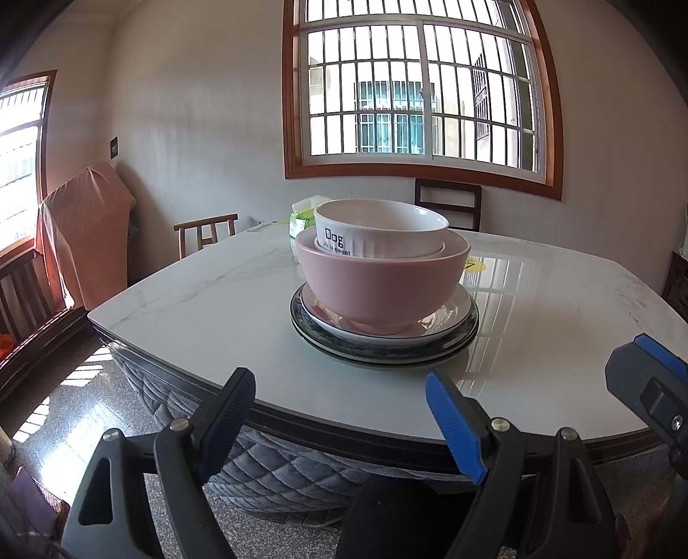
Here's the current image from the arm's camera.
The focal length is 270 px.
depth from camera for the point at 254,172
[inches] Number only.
53.4
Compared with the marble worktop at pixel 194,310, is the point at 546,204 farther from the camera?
yes
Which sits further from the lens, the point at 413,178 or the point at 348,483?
point at 413,178
